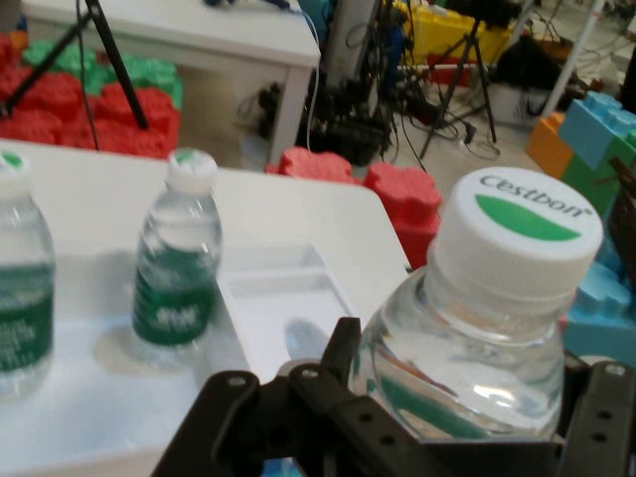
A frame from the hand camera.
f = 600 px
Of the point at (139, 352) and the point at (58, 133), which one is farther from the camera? point at (58, 133)
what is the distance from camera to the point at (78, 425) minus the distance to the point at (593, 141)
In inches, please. -68.3
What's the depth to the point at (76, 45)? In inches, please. 44.1
